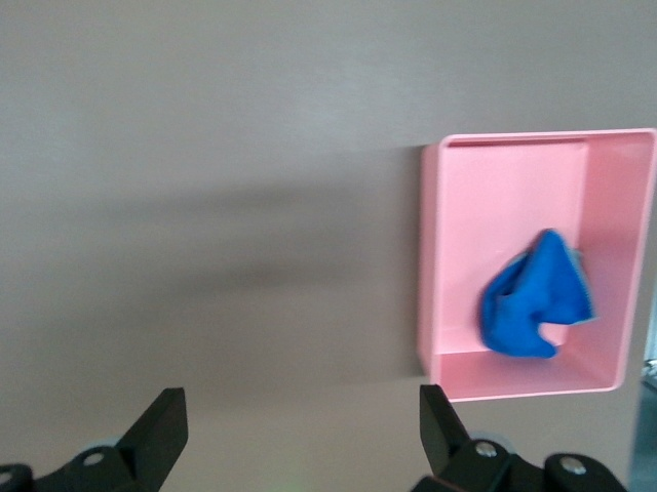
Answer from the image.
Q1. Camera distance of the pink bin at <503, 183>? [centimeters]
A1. 53 cm

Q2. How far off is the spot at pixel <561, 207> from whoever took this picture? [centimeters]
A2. 54 cm

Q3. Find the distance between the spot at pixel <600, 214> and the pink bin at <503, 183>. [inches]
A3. 5 in

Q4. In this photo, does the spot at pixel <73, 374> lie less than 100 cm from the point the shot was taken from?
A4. Yes

